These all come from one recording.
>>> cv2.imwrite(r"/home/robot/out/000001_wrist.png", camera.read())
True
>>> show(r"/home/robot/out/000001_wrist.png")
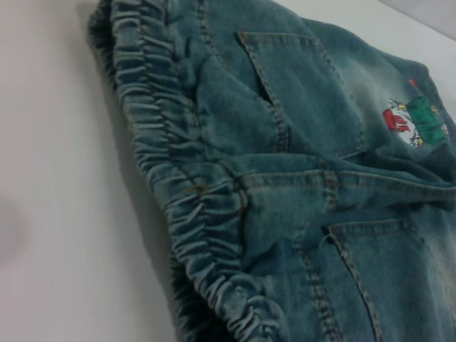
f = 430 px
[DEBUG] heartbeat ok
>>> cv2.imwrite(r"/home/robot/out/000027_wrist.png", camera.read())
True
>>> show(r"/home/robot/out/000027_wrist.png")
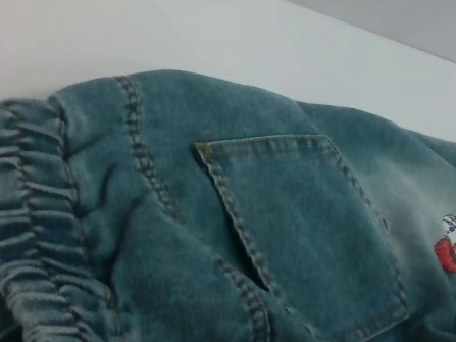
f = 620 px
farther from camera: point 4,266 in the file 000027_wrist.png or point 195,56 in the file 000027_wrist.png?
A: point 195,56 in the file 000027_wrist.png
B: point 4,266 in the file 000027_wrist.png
A
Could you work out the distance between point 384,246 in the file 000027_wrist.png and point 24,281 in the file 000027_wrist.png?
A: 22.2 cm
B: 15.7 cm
A
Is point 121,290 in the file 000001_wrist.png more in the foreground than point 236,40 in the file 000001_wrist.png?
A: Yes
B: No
A
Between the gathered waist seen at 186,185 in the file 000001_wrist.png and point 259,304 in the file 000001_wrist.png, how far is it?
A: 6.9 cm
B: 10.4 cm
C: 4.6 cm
A
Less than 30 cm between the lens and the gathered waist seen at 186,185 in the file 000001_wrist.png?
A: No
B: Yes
B
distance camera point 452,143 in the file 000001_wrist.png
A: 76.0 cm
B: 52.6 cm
B
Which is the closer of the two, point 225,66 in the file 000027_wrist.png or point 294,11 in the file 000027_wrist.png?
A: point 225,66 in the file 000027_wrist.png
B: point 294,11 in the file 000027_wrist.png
A
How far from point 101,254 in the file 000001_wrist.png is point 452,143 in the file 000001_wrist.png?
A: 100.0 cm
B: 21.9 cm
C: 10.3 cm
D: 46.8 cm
D
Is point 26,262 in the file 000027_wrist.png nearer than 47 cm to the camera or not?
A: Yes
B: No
A
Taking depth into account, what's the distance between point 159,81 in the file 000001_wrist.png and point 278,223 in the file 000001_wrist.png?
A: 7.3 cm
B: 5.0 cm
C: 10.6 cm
C
